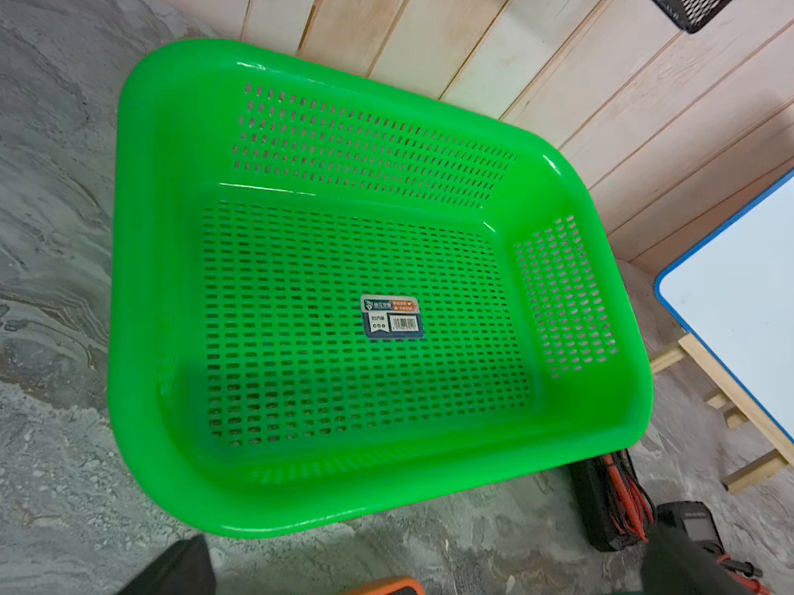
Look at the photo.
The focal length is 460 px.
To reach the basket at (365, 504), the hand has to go left.
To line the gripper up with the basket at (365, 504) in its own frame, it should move 0.03 m to the left and 0.10 m down.
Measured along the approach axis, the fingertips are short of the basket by 0.09 m.
